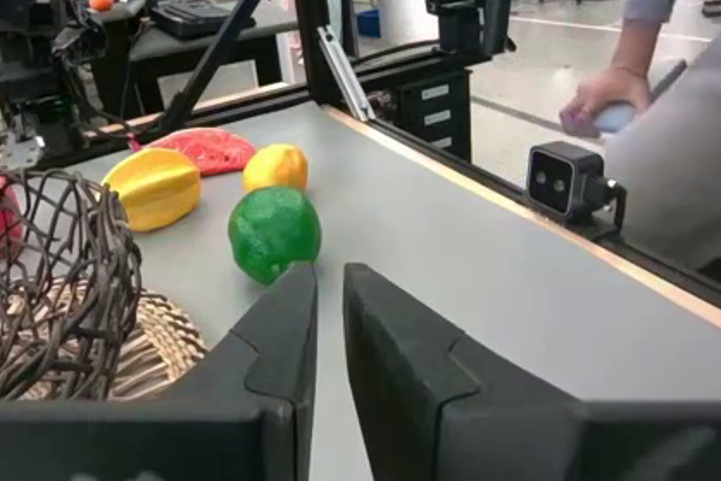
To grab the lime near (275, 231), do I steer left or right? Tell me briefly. Left for the lime near (275, 231).
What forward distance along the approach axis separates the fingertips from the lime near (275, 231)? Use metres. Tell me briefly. 0.212 m from the fingertips.
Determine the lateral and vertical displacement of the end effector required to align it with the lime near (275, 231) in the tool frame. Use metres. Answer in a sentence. The gripper should go 0.013 m to the left and 0.085 m down.
